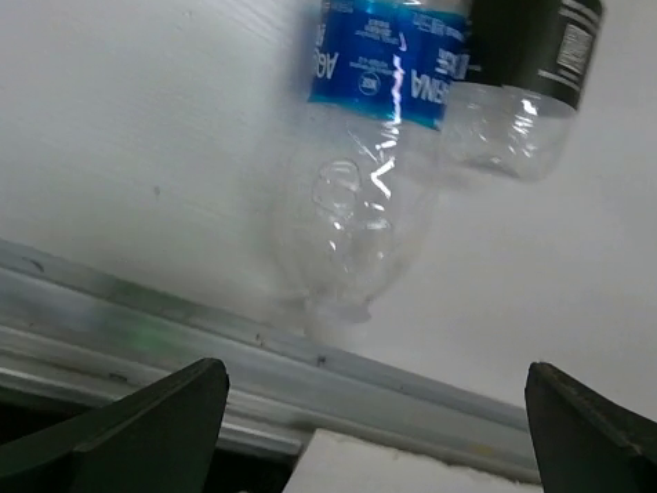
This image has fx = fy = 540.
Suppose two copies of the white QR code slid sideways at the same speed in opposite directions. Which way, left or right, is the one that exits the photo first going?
right
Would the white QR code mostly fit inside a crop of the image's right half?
yes
